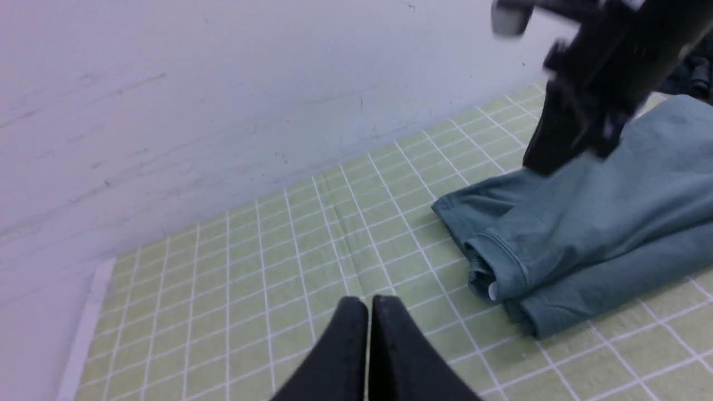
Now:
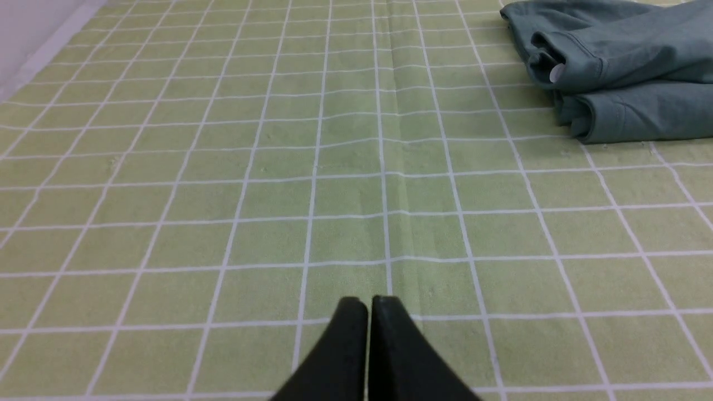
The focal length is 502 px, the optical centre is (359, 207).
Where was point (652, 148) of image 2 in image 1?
[590, 326]
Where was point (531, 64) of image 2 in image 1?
[471, 281]
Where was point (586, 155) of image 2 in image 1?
[542, 351]
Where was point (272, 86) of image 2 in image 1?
[271, 351]
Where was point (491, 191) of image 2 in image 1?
out of view
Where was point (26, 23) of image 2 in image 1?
[42, 341]
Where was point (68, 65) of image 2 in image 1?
[94, 383]
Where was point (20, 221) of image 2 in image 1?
out of view
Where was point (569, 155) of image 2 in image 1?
[529, 355]
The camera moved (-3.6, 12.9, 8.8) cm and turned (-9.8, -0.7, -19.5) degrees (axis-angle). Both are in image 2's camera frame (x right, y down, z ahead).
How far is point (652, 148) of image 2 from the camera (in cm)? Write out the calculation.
Same point in image 1: (590, 326)
Lens distortion: small
With the camera's turn undone = (590, 326) rotated by (9.8, 0.7, 19.5) degrees = (551, 308)
Shift in y = 308 − 148 = 160 px
Pixels from centre = 308 − 207 = 101 px
Depth = (focal length × move down − pixels from centre × move ahead) / shift = (502 × 12.9 − 101 × 8.8) / 160 = (6475.8 − 888.8) / 160 = 5587 / 160 = 34.9 cm
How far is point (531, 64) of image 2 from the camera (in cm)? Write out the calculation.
Same point in image 1: (471, 281)
Lens distortion: small
With the camera's turn undone = (471, 281) rotated by (9.8, 0.7, 19.5) degrees = (459, 230)
Shift in y = 230 − 64 = 166 px
Pixels from centre = 230 − 207 = 23 px
Depth = (focal length × move down − pixels from centre × move ahead) / shift = (502 × 12.9 − 23 × 8.8) / 166 = (6475.8 − 202.4) / 166 = 6273.4 / 166 = 37.8 cm
